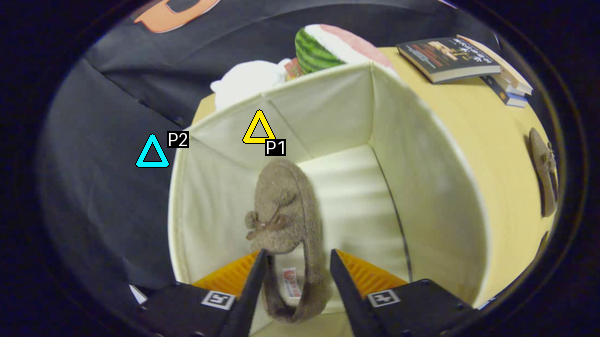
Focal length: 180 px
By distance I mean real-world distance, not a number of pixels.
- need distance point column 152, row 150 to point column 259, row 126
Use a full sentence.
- The distance separating point column 152, row 150 and point column 259, row 126 is roughly 70.3 centimeters.
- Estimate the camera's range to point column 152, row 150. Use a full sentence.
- Point column 152, row 150 appears at a camera distance of 56.1 centimeters.
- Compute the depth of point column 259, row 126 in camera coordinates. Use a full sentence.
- Seen from the camera, point column 259, row 126 lies at a depth of 18.7 centimeters.
